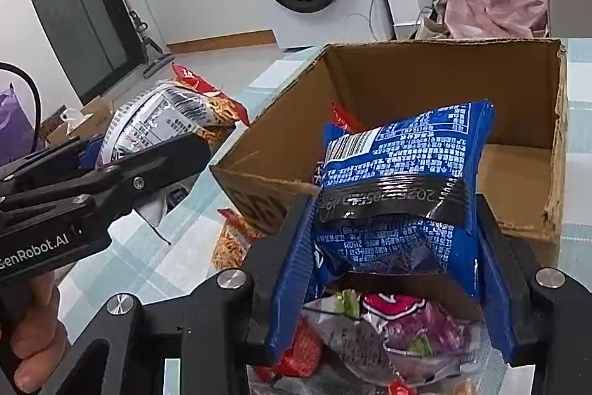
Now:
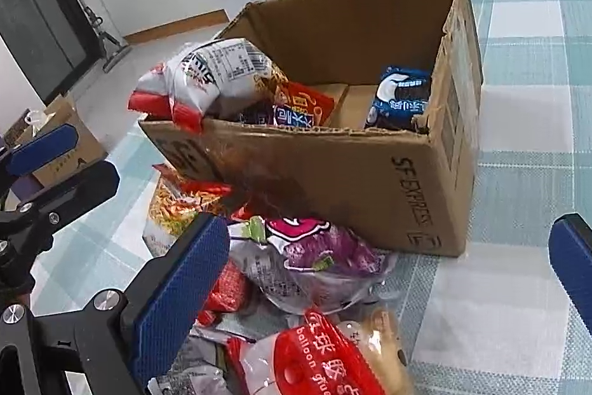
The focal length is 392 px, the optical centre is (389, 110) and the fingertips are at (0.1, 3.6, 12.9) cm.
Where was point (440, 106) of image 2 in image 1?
[561, 198]
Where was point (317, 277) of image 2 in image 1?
[418, 360]
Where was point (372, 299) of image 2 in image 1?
[455, 373]
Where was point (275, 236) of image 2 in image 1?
[372, 313]
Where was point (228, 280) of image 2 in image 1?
[304, 346]
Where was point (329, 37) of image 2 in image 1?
[413, 92]
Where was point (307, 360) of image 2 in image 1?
out of view
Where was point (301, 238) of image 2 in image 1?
[400, 317]
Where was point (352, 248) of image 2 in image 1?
[441, 323]
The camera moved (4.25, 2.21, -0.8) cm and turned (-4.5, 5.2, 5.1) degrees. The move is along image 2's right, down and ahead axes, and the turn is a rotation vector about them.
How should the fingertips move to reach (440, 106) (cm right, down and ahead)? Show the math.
In image 1: (561, 198)
Lens distortion: too large to triangulate
Depth ≈ 18.3 cm
Right of the camera = (x - centre x) × depth / focal length = (440 - 389) × 18.3 / 392 = 2.4 cm
Down from the camera = (y - centre y) × depth / focal length = (106 - 110) × 18.3 / 392 = -0.2 cm
Offset = (right, down, depth) - fingertips = (2.4, -0.2, 18.3) - (0.1, 3.6, 12.9) = (2.3, -3.8, 5.4) cm
Between the fingers? no
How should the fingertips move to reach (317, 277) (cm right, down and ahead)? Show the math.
In image 1: (418, 360)
Lens distortion: too large to triangulate
Depth ≈ 17.0 cm
Right of the camera ≈ -3.4 cm
Down from the camera ≈ 7.8 cm
Offset = (right, down, depth) - fingertips = (-3.4, 7.8, 17.0) - (0.1, 3.6, 12.9) = (-3.5, 4.2, 4.1) cm
Between the fingers? no
